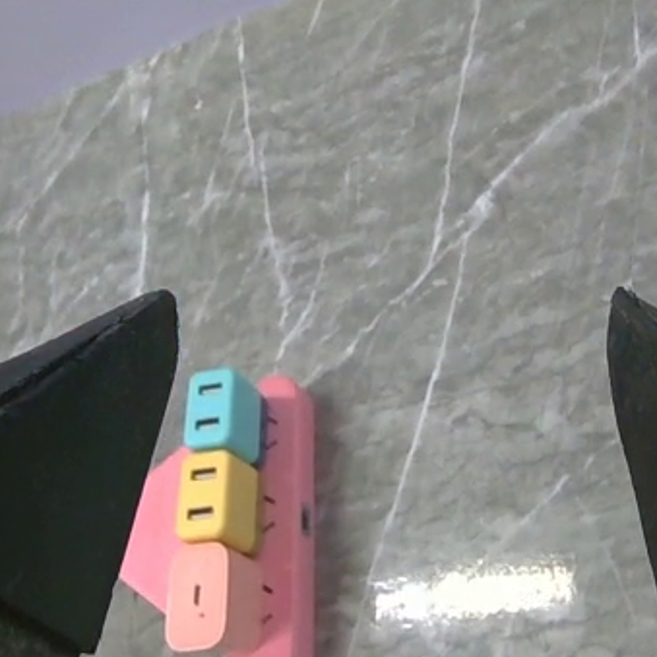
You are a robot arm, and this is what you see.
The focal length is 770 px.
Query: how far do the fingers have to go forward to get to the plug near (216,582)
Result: About 0.8cm
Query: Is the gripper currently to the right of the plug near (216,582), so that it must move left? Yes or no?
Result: Yes
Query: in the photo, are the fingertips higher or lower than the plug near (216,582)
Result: Higher
